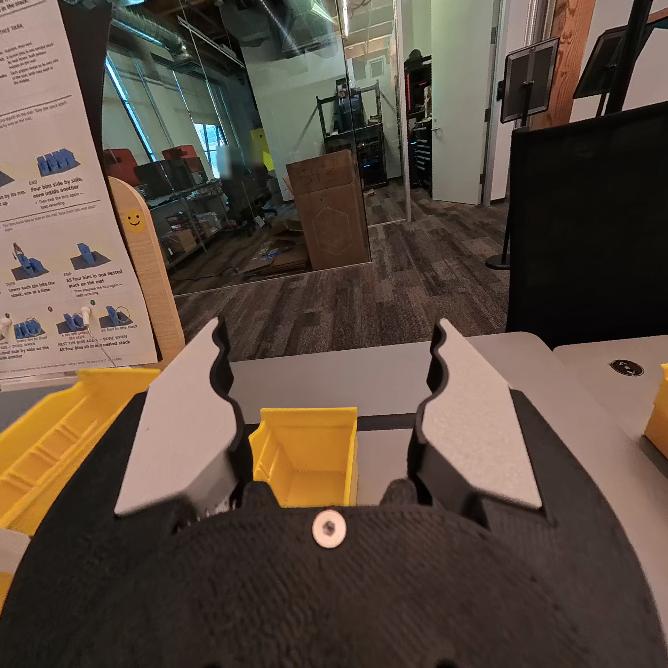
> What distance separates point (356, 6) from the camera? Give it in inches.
136.7 inches.
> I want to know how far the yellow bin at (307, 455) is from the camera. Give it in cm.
32.8 centimetres.
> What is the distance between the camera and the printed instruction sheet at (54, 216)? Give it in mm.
318 millimetres.
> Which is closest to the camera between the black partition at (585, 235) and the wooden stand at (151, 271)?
The wooden stand.
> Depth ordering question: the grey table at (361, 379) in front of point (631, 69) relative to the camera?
Yes.
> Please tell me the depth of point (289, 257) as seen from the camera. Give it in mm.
2942 millimetres.
